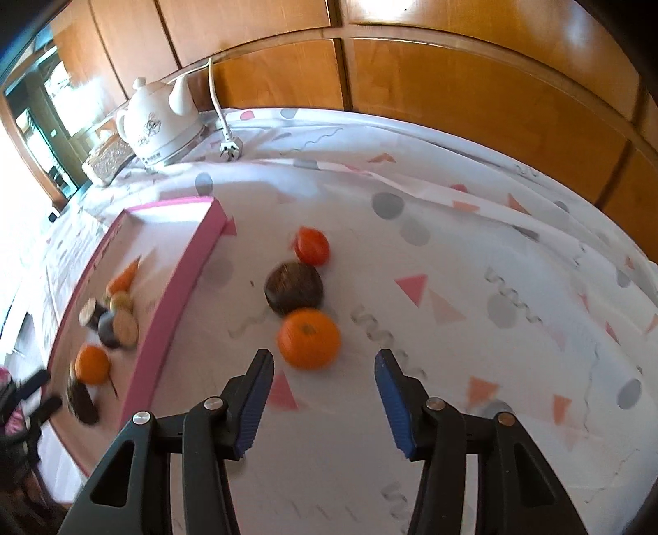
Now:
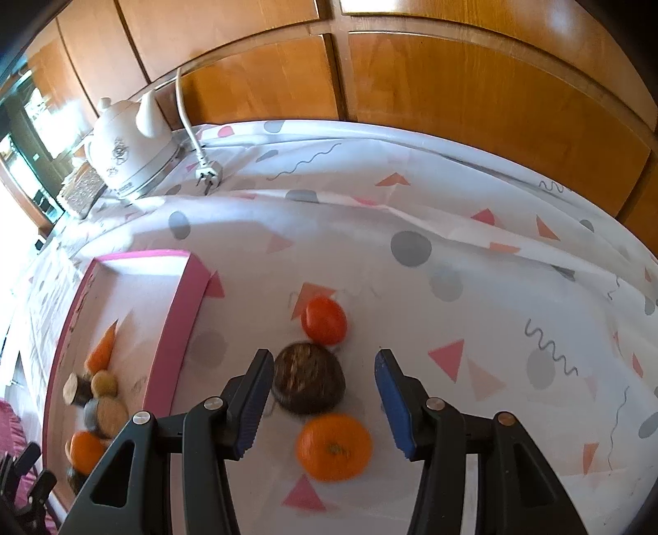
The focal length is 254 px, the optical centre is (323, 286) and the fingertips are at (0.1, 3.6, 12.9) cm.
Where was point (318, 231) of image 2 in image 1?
[316, 190]
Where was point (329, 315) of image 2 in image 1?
[316, 242]
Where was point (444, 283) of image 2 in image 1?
[414, 232]
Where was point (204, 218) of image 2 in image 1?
[225, 179]
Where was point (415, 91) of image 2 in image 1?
[407, 88]
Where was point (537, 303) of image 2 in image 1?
[499, 256]
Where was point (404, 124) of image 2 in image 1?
[397, 115]
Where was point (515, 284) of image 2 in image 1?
[477, 238]
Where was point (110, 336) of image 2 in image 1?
[133, 266]
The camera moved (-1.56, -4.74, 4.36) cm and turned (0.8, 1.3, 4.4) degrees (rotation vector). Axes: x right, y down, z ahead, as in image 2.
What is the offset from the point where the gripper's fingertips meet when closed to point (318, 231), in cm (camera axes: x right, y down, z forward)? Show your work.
In image 1: (316, 190)
Lens distortion: too large to triangulate
Estimated depth ≈ 19.5 cm
Right of the camera = (x − centre x) × depth ÷ focal length = (318 − 323) × 19.5 ÷ 254 = -0.4 cm
Down from the camera = (y − centre y) × depth ÷ focal length = (231 − 286) × 19.5 ÷ 254 = -4.2 cm
Offset = (right, down, depth) − fingertips = (-0.4, -4.2, 19.5) − (0.1, 3.6, 12.9) = (-0.5, -7.8, 6.6) cm
Would closing now pinch that exact spot? no
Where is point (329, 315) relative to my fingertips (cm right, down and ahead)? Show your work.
In image 1: (316, 242)
Lens distortion: small
Corrected for the turn = (316, 242) rotated by (-0.8, -1.3, -4.4) degrees = (307, 246)
Shift in y = 246 − 315 = -69 px
Pixels from centre = 246 − 286 = -40 px
Depth = (focal length × move down − pixels from centre × move ahead) ÷ shift = (254 × (-4.74) − (-40) × 4.36) ÷ (-69) = (-1203.96 − (-174.4)) ÷ (-69) = -1029.56 ÷ (-69) = 14.9 cm
Right of the camera = (x − centre x) × depth ÷ focal length = (329 − 323) × 14.9 ÷ 254 = 0.4 cm
Down from the camera = (y − centre y) × depth ÷ focal length = (315 − 286) × 14.9 ÷ 254 = 1.7 cm
Offset = (right, down, depth) − fingertips = (0.4, 1.7, 14.9) − (0.1, 3.6, 12.9) = (0.3, -1.9, 2.0) cm
Would closing now pinch that exact spot? no
